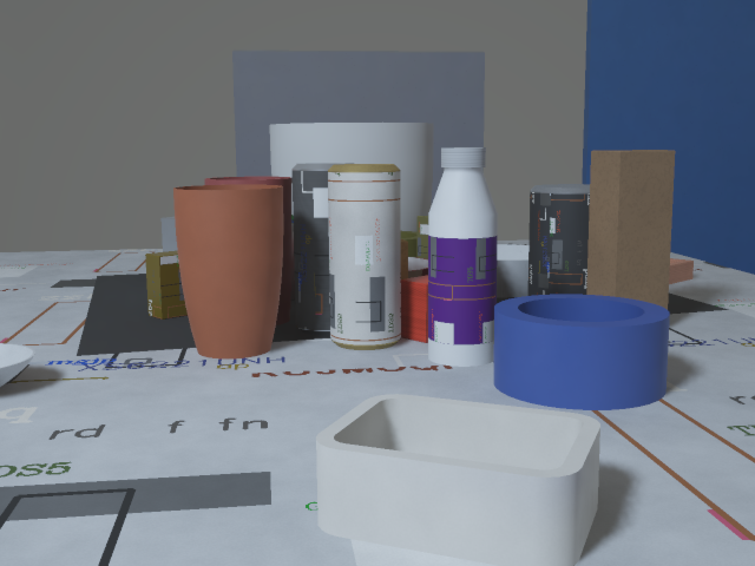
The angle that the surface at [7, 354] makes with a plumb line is 43°.
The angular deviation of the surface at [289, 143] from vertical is 0°.
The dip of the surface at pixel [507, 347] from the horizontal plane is 90°.
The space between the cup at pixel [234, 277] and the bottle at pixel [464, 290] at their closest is 105 millimeters.
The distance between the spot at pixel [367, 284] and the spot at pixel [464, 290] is 78 millimeters.
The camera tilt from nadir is 81°.
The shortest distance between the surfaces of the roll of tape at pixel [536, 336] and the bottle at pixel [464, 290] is 19 millimeters.
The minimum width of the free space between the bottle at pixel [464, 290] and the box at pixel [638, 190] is 117 millimeters.
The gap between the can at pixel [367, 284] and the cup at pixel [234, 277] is 33 millimeters.
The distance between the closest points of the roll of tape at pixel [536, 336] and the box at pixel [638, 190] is 94 millimeters.
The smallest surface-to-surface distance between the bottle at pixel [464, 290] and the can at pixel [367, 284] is 32 millimeters.
